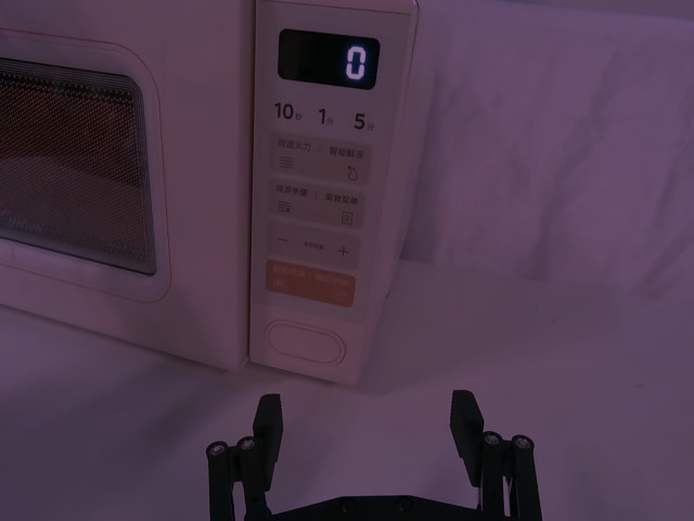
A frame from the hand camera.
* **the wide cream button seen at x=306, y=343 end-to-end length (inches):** 2
